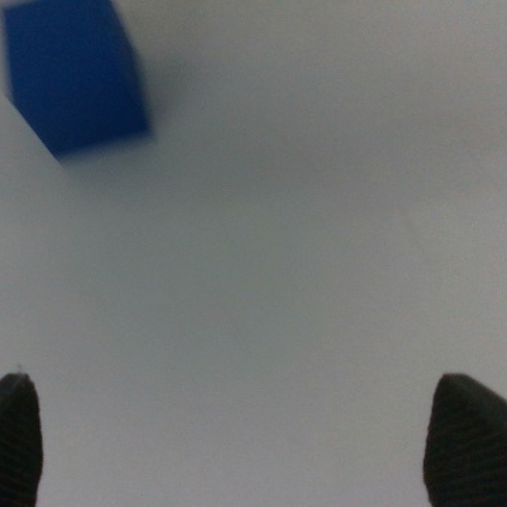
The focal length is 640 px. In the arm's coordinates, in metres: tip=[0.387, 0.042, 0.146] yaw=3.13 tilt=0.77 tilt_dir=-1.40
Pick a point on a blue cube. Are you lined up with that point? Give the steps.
Blue cube: pixel (75, 92)
Spot straight below the gripper: (281, 480)
Error right in the image ≈ -0.076 m
Error up in the image ≈ 0.148 m
Image right, in the arm's axes = (cos(yaw), sin(yaw)) = (cos(3.13), sin(3.13)) = (-1.000, 0.012)
Image up, in the arm's axes = (-sin(yaw), cos(yaw)) = (-0.012, -1.000)
Move = error right × image right + error up × image up = -0.076 × (-1.000, 0.012) + 0.148 × (-0.012, -1.000) = (0.074, -0.149) m
New position = tip + move = (0.387, 0.042) + (0.074, -0.149) = (0.461, -0.107) m
Distance to move = √(0.074² + (-0.149)²) = 0.166 m
Lined up (within 0.02 m)? 0.166 ≥ 0.02, so no
